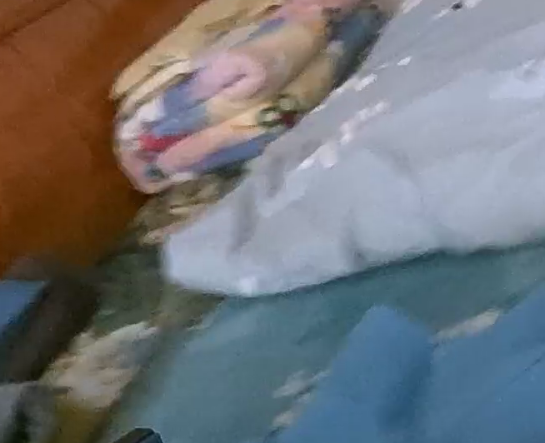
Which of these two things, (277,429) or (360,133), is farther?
(360,133)

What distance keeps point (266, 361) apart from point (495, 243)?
0.780ft

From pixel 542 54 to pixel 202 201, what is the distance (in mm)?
684

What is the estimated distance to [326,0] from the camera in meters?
1.323

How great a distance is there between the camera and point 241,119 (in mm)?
1146

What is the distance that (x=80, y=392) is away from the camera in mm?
773

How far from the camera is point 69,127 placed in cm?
127.8

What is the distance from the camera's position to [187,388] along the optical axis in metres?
0.625

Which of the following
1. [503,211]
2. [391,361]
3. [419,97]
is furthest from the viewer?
[419,97]

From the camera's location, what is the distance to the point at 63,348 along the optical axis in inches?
35.89

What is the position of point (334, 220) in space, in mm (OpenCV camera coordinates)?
(59, -1, 600)

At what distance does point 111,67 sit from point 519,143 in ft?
3.686

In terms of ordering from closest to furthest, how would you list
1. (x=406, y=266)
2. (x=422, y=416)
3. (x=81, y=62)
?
(x=422, y=416), (x=406, y=266), (x=81, y=62)

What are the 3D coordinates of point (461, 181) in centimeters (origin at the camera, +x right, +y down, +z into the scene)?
(15.8, -3.6, 51.2)

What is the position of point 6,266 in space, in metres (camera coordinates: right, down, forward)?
(-0.501, 0.072, 1.094)

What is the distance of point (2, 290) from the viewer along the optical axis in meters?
0.911

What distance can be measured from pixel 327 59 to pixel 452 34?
0.334 m

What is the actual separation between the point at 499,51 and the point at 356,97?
0.765 feet

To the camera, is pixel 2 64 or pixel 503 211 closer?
pixel 503 211

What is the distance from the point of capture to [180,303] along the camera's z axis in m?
0.823

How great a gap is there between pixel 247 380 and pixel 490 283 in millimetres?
242

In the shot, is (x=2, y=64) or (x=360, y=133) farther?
(x=2, y=64)

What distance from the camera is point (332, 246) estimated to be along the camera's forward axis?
0.598 m
